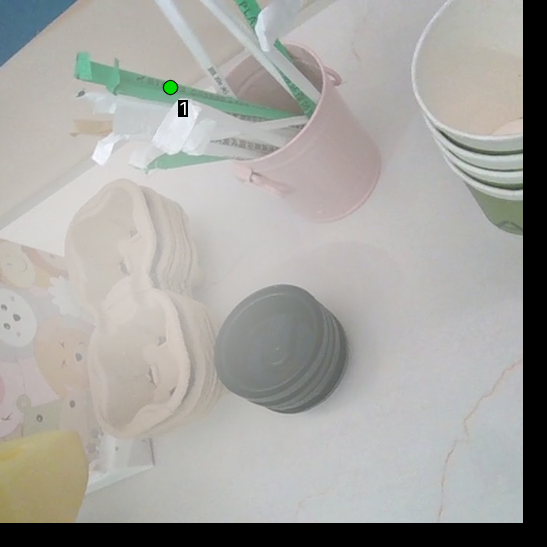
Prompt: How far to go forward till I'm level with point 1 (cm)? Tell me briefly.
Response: Something like 26.2 centimeters.

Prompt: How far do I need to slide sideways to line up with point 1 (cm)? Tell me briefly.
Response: Just about 9.6 centimeters left.

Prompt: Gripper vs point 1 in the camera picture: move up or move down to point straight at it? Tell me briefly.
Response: Should be up.

